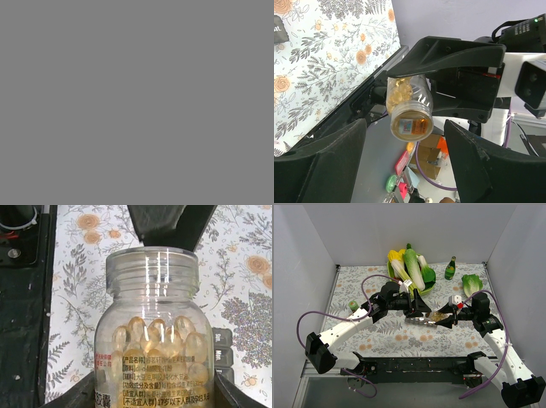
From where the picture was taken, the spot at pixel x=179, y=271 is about 12 centimetres away.
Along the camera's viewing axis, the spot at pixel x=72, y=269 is 50 centimetres out.
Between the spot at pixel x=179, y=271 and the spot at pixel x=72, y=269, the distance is 40 centimetres.
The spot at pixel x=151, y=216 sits 10 centimetres from the camera.
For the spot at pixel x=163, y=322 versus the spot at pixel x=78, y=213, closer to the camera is the spot at pixel x=163, y=322.
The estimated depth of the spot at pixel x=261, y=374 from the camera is 39 centimetres.
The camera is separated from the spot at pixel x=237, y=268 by 50 centimetres.
